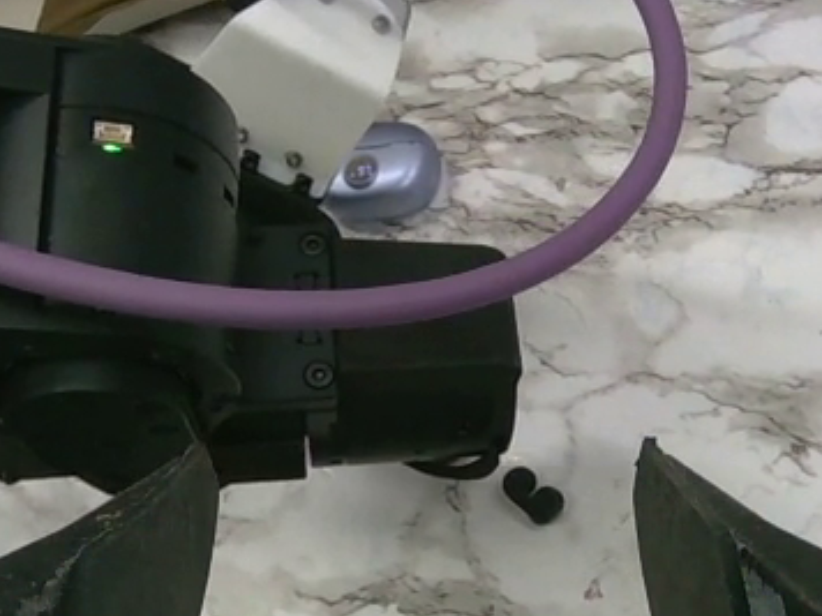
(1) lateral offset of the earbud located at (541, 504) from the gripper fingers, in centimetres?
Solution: Probably 3.9 centimetres to the right.
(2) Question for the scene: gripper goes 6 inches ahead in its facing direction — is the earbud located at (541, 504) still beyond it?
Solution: Nope
